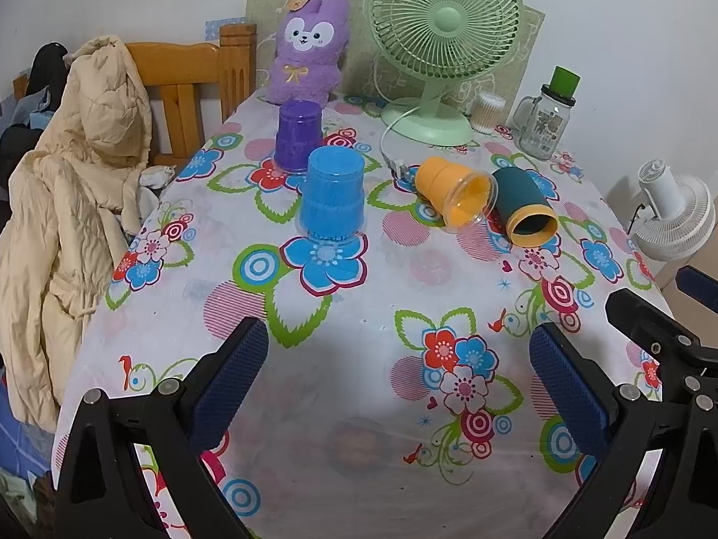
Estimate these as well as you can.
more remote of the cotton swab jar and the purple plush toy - The cotton swab jar.
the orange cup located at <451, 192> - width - 0.065 m.
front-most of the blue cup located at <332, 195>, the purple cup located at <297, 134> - The blue cup.
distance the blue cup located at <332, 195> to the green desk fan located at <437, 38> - 0.265 m.
